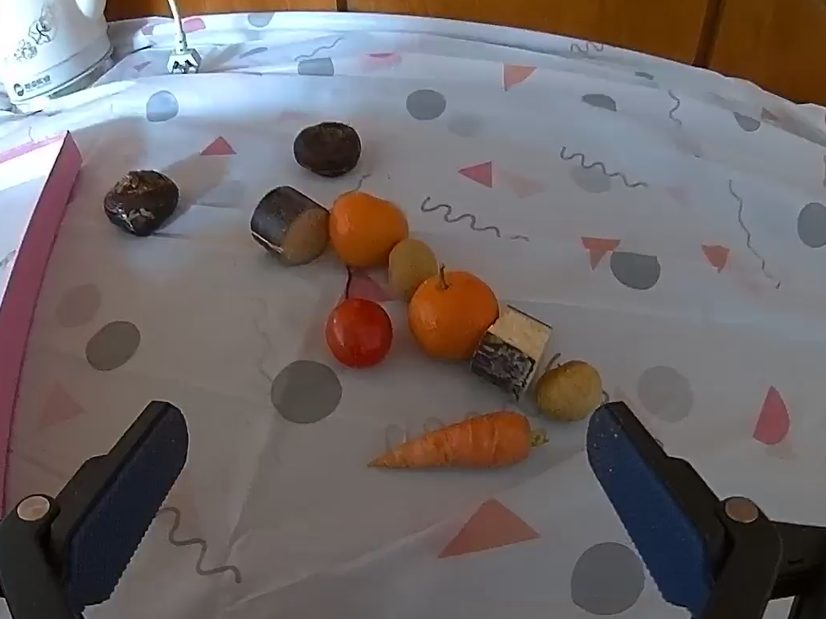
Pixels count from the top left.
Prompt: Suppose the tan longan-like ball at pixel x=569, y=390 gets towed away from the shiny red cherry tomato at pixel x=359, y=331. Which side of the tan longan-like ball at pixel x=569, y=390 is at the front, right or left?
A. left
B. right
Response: B. right

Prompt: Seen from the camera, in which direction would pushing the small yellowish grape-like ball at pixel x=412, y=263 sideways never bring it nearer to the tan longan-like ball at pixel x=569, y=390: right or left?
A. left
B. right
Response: A. left

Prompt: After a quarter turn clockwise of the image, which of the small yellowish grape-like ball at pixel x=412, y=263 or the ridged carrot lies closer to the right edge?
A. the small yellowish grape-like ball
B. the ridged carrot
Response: A. the small yellowish grape-like ball

